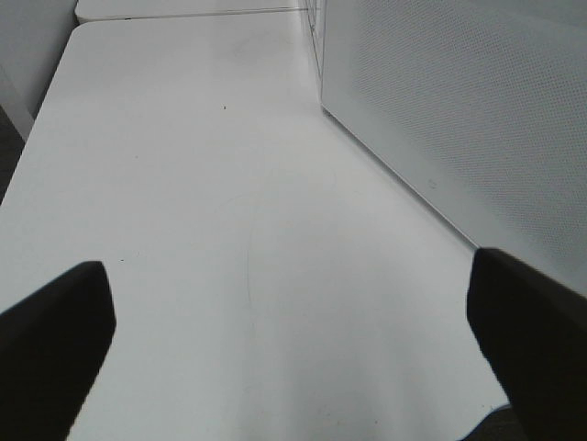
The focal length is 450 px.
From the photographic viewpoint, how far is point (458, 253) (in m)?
0.41

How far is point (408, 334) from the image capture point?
0.36m

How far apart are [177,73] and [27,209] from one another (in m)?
0.26

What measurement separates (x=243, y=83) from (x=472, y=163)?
32.9 centimetres

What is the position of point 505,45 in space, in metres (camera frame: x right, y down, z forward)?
(0.138, -0.100, 0.295)

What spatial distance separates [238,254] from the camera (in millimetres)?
412

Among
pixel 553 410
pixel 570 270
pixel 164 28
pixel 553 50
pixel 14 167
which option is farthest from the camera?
pixel 164 28

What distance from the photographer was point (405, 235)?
1.392ft

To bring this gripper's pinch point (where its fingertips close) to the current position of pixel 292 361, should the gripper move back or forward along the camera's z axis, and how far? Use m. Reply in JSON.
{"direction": "forward", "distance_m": 0.225}

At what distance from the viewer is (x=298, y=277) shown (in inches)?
15.56

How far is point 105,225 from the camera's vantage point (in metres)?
0.44

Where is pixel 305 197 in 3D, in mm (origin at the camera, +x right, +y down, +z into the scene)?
(14, -3, 457)

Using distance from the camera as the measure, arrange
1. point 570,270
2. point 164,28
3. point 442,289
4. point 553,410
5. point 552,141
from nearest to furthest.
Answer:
1. point 553,410
2. point 552,141
3. point 570,270
4. point 442,289
5. point 164,28

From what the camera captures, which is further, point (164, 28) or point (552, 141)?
point (164, 28)

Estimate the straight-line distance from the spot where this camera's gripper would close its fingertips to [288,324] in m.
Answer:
0.26

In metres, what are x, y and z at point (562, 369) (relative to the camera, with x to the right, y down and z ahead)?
(0.050, 0.031, 0.084)

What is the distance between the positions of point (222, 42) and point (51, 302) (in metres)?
0.61

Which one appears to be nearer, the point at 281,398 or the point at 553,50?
the point at 553,50

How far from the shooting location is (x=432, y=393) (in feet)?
1.09

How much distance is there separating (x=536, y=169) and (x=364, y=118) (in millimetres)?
195

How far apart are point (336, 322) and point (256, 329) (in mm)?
65

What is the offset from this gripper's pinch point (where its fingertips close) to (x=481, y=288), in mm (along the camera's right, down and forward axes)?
(47, -10, -7)

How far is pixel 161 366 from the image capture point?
13.60 inches

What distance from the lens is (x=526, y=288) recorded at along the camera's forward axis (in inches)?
3.74

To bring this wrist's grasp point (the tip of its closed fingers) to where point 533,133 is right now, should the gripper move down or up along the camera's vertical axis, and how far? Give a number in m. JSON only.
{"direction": "up", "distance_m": 0.076}

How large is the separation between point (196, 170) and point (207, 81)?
16.3 centimetres
